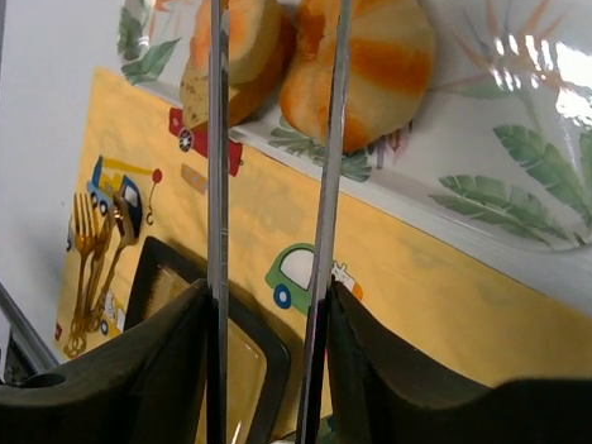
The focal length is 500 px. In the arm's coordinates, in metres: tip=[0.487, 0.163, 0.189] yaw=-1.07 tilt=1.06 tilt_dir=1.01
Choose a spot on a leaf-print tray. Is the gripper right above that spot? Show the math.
Leaf-print tray: at (559, 94)
Spot straight below the gripper: (478, 262)
Gap right in the picture ≈ 0.043 m
Gap up in the picture ≈ 0.084 m
Picture right, in the arm's axes = (cos(yaw), sin(yaw)) = (cos(-1.07), sin(-1.07)) = (0.480, -0.877)
Picture up, in the arm's axes = (-sin(yaw), cos(yaw)) = (0.877, 0.480)
Move = gap right × picture right + gap up × picture up = 0.043 × (0.480, -0.877) + 0.084 × (0.877, 0.480) = (0.094, 0.003) m
Target = tip + move = (0.487, 0.163) + (0.094, 0.003) = (0.581, 0.166) m
Length of the move = √(0.094² + 0.003²) = 0.094 m
Lined up (within 0.02 m)? 0.094 ≥ 0.02, so no
